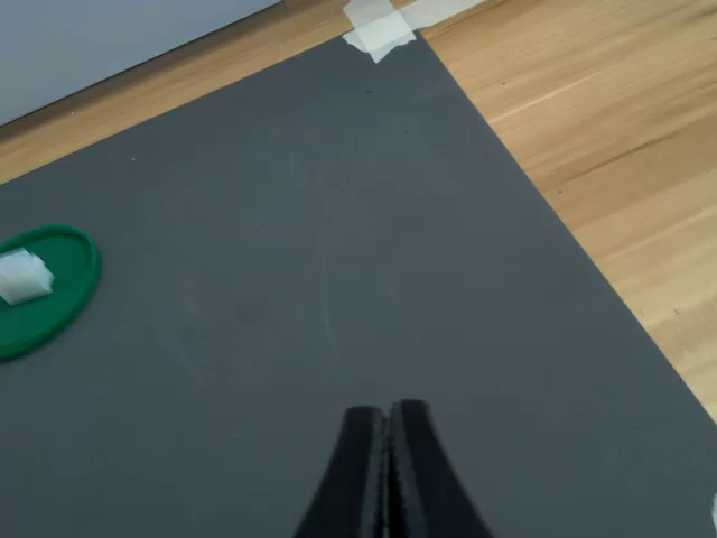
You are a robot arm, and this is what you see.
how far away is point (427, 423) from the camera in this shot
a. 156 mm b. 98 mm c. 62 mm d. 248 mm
a
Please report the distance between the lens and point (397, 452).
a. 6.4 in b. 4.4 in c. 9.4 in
a
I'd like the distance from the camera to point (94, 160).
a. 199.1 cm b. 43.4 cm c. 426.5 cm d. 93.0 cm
b
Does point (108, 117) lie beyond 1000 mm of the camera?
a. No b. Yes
a
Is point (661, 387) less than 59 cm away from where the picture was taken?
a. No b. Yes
b
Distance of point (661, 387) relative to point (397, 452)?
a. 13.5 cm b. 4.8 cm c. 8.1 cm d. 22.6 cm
a
